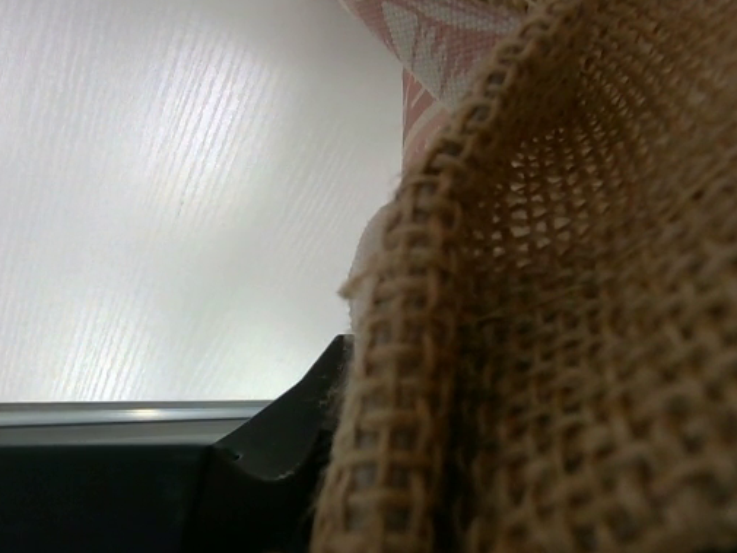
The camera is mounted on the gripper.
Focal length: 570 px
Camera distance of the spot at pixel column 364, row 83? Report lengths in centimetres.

That's 26.4 centimetres.

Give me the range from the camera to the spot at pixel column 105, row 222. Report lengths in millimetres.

I'd say 249 millimetres.

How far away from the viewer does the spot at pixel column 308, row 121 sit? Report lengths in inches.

It's about 10.4 inches away.

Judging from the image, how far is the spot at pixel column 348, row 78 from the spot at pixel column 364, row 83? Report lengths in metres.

The distance is about 0.010 metres.

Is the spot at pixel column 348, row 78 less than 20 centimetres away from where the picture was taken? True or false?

false

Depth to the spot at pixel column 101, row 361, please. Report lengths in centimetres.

Maybe 29.5 centimetres.

